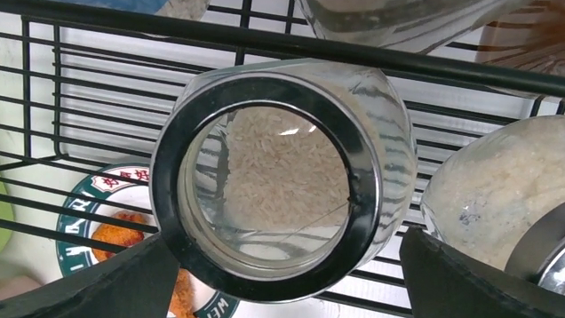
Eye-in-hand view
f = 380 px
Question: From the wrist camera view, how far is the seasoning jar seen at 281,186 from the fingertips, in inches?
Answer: approx 1.4 in

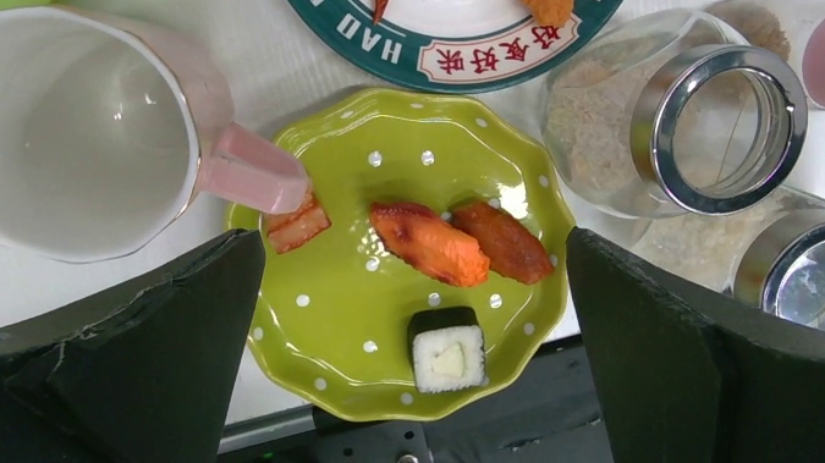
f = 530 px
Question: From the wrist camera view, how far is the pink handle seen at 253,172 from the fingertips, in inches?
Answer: approx 2.9 in

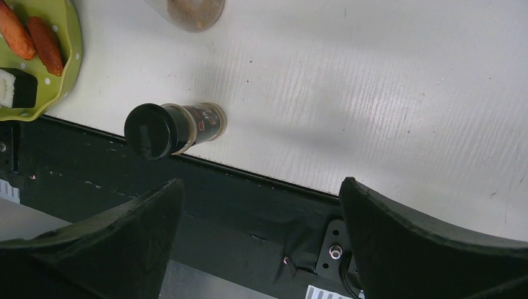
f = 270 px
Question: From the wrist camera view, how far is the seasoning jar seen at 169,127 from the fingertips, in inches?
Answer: approx 3.1 in

